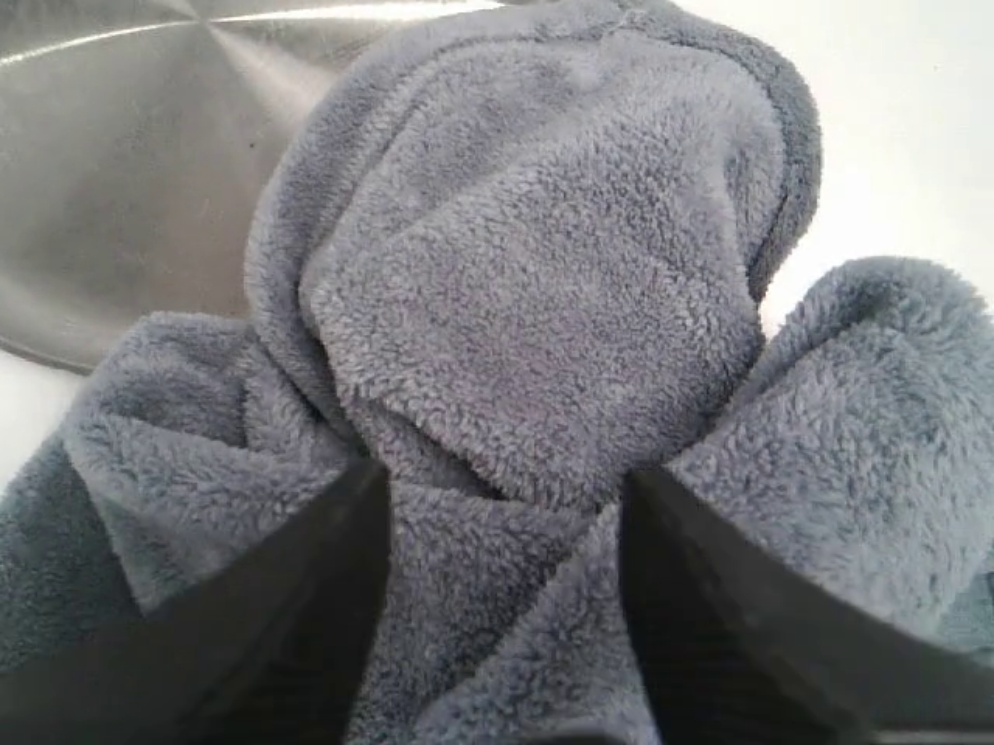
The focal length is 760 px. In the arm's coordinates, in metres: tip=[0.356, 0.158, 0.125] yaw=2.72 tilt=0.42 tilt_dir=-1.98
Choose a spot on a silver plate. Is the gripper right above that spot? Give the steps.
Silver plate: at (149, 112)
Where the gripper would land: (501, 519)
Error right in the image ≈ -0.122 m
Error up in the image ≈ 0.121 m
Image right, in the arm's axes = (cos(yaw), sin(yaw)) = (cos(2.72), sin(2.72)) = (-0.912, 0.409)
Image up, in the arm's axes = (-sin(yaw), cos(yaw)) = (-0.409, -0.912)
Move = error right × image right + error up × image up = -0.122 × (-0.912, 0.409) + 0.121 × (-0.409, -0.912) = (0.062, -0.160) m
New position = tip + move = (0.356, 0.158) + (0.062, -0.160) = (0.418, -0.002) m
Length of the move = √(0.062² + (-0.160)²) = 0.172 m
Lined up (within 0.02 m)? 0.172 ≥ 0.02, so no
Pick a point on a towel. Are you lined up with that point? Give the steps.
Towel: at (525, 228)
Where the gripper would land: (501, 519)
Error right in the image ≈ 0.005 m
Error up in the image ≈ 0.065 m
Image right, in the arm's axes = (cos(yaw), sin(yaw)) = (cos(2.72), sin(2.72)) = (-0.912, 0.409)
Image up, in the arm's axes = (-sin(yaw), cos(yaw)) = (-0.409, -0.912)
Move = error right × image right + error up × image up = 0.005 × (-0.912, 0.409) + 0.065 × (-0.409, -0.912) = (-0.031, -0.057) m
New position = tip + move = (0.356, 0.158) + (-0.031, -0.057) = (0.325, 0.101) m
Length of the move = √((-0.031)² + (-0.057)²) = 0.065 m
Lined up (within 0.02 m)? 0.065 ≥ 0.02, so no
